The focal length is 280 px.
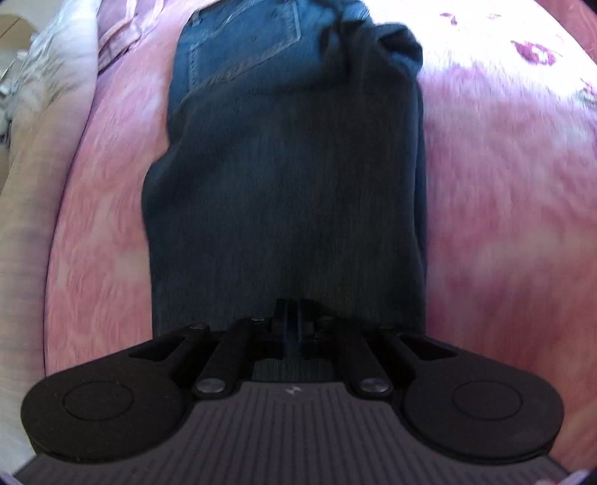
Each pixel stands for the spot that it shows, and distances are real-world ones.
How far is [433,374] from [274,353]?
0.06 meters

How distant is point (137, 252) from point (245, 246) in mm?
134

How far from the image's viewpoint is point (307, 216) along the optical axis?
0.16 m

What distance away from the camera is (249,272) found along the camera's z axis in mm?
170

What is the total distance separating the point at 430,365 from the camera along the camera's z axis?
0.06 m

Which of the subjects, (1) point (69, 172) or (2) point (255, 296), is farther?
(1) point (69, 172)

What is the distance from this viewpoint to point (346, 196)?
15.3cm

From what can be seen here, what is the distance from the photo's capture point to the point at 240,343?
0.08 meters

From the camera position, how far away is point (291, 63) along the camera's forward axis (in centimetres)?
17.6

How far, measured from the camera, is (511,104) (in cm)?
13.3

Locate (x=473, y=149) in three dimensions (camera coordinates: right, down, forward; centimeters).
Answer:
(10.9, -6.0, 13.9)

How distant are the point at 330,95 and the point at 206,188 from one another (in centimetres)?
10.9

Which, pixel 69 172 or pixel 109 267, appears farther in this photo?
pixel 69 172

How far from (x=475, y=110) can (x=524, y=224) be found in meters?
0.08

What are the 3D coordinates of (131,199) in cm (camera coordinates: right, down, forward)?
(-17.9, -5.0, 26.0)

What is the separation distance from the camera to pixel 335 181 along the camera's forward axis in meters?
0.16

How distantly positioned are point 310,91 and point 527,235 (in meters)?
0.17

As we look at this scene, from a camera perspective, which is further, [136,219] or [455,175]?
[136,219]

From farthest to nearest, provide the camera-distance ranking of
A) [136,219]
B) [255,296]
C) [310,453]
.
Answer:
[136,219] > [255,296] > [310,453]

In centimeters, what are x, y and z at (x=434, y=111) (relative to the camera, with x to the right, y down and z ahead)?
(9.3, -9.0, 15.4)

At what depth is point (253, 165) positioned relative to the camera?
0.18 metres

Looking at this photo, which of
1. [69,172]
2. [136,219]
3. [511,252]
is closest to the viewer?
[511,252]

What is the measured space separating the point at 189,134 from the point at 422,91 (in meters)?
0.18
